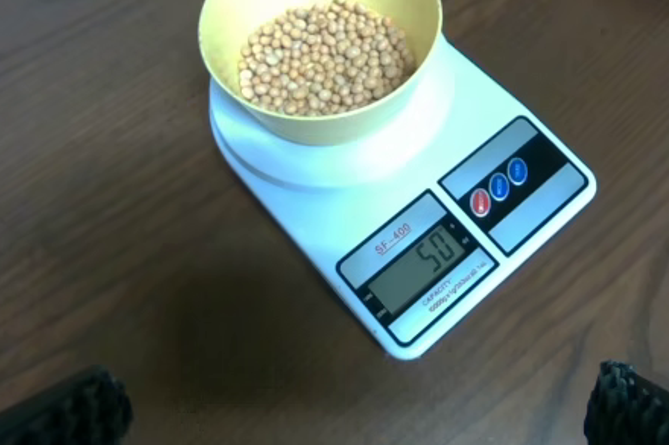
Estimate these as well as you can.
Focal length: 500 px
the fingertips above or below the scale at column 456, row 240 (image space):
Below
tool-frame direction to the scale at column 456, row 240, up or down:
Down
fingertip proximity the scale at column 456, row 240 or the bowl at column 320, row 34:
The scale
